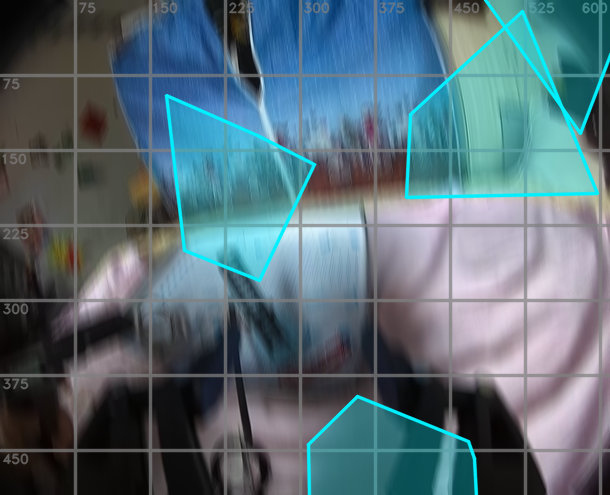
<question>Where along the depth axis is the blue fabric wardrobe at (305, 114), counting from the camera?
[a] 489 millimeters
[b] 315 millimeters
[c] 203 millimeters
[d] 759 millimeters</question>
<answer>[d] 759 millimeters</answer>
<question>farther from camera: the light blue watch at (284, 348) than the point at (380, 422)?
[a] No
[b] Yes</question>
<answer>[b] Yes</answer>
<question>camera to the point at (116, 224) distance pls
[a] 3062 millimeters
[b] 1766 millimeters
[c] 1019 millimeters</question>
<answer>[b] 1766 millimeters</answer>
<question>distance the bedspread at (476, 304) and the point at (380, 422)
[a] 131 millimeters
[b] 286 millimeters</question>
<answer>[a] 131 millimeters</answer>
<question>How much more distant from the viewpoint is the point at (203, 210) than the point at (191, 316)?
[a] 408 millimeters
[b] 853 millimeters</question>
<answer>[b] 853 millimeters</answer>
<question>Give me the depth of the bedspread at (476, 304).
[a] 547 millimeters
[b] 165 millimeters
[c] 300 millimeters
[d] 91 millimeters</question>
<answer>[b] 165 millimeters</answer>
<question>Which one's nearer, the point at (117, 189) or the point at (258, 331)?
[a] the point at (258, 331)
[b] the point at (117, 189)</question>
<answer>[a] the point at (258, 331)</answer>
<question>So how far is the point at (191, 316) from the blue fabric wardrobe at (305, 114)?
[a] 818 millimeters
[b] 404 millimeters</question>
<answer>[a] 818 millimeters</answer>
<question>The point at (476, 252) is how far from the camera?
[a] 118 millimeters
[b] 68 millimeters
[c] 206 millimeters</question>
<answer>[c] 206 millimeters</answer>
